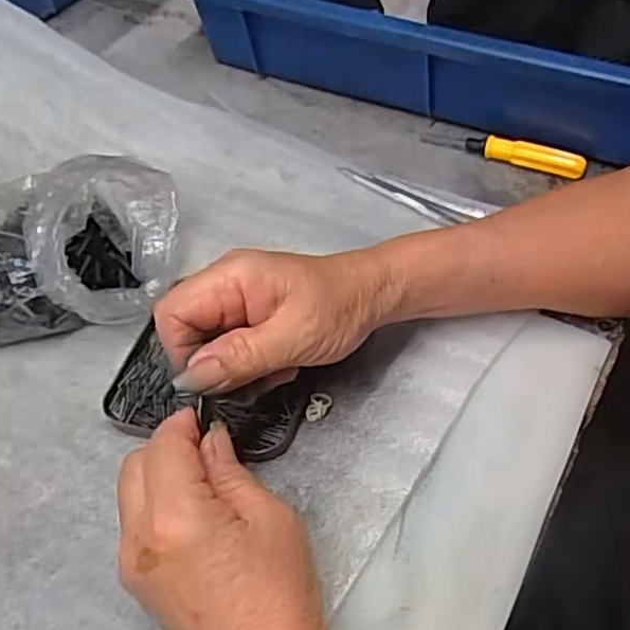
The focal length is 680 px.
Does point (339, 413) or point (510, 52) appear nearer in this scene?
point (339, 413)

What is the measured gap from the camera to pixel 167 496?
0.820ft

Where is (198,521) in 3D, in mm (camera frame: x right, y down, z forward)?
(-40, 73, 242)

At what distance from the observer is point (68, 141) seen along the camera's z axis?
496 mm

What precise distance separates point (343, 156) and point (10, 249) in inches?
8.89

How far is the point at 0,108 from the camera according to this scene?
0.491 meters

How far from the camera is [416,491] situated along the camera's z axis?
31.5 centimetres

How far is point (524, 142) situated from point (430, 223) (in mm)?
93

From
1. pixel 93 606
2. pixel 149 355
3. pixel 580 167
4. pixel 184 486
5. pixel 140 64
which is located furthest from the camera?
pixel 140 64

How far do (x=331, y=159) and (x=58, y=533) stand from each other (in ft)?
0.966

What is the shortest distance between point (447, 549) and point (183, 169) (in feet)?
1.029

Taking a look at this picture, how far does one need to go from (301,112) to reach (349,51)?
0.062 metres

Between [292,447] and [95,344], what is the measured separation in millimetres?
136

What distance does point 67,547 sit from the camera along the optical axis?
0.327 metres

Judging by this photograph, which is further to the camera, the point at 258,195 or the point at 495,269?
the point at 258,195

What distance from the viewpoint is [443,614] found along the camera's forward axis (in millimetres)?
281

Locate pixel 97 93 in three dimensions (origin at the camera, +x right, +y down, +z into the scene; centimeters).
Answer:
(-15.1, -15.6, 50.8)

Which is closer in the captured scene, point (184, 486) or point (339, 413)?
point (184, 486)

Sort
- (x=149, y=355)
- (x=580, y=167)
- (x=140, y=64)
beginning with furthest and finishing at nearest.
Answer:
1. (x=140, y=64)
2. (x=580, y=167)
3. (x=149, y=355)

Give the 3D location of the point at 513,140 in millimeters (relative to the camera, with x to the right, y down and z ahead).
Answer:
(137, -120, 459)

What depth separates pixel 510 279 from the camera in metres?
0.330

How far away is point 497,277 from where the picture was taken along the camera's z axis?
1.083 feet

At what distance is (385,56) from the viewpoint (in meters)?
0.467
